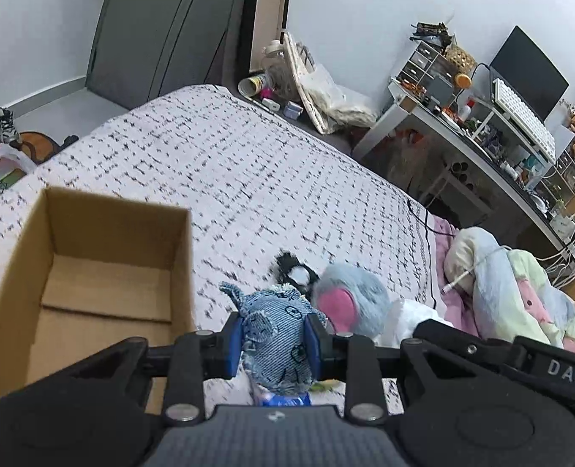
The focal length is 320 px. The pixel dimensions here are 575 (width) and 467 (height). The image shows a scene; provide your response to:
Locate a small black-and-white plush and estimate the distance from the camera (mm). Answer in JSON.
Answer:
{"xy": [295, 272], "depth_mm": 389}

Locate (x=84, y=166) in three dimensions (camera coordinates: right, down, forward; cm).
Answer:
(-28.4, -9.8, 37.0)

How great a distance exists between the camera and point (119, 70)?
4.065ft

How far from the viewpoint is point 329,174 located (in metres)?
0.660

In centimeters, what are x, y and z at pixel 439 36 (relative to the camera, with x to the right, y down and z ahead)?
(52.4, -67.7, 83.1)

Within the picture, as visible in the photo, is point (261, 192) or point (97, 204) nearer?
point (97, 204)

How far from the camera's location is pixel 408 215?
0.709m

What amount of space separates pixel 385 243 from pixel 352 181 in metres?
0.183

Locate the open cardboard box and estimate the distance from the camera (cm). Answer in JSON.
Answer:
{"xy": [105, 213], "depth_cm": 26.1}

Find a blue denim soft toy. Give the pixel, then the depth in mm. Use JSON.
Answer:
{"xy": [276, 344], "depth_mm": 128}

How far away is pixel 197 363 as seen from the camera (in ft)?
0.261

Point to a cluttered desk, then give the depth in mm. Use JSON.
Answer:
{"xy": [490, 133], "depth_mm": 937}

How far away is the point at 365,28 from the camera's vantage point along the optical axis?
95.4cm

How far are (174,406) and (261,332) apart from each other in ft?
0.244

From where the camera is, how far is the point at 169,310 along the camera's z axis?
29.5 centimetres

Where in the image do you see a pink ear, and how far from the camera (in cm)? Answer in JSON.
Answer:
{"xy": [348, 300], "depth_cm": 29.4}

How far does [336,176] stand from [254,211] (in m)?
0.274

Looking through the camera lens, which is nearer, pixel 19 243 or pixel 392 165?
pixel 19 243

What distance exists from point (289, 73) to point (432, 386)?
0.979 meters

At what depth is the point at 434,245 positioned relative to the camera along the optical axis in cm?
68.2

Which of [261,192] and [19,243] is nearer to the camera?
[19,243]

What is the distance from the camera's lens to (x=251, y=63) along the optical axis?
0.840m

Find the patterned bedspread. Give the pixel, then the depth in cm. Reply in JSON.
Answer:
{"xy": [236, 166], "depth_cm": 54.0}
